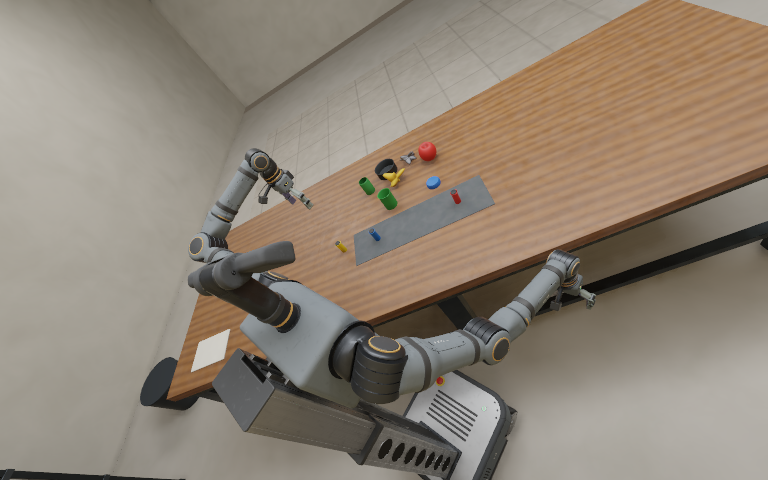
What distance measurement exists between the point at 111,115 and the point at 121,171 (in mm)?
805

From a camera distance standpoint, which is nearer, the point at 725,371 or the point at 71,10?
the point at 725,371

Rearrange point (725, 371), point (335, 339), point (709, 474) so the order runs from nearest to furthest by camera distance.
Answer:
point (335, 339) → point (709, 474) → point (725, 371)

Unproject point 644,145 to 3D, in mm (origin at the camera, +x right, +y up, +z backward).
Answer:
(919, 333, -1139)

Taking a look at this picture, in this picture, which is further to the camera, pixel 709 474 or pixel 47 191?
pixel 47 191

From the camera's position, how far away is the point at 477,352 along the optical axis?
70.3 centimetres

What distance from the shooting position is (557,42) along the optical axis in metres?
3.047

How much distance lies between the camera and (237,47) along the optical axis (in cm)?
626.6

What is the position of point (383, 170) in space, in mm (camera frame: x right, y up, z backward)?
(-3, 389, -1808)

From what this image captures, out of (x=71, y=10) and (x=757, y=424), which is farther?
(x=71, y=10)

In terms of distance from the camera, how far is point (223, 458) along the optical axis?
2.195m

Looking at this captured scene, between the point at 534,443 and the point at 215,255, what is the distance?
154.6 centimetres

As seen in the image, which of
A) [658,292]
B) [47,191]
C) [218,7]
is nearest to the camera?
[658,292]

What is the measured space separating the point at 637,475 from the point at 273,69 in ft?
25.185

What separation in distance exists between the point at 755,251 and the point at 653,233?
36.7 cm

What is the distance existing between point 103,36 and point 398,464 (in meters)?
6.177

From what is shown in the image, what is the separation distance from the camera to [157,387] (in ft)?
8.170

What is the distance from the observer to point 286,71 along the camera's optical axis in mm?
6686

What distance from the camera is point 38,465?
2.280 m

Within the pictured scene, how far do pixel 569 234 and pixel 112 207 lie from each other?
4342 millimetres

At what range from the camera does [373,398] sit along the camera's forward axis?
0.573m

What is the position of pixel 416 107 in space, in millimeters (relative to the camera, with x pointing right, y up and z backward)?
(362, 1478, -3602)

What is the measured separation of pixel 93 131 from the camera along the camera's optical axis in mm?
3684
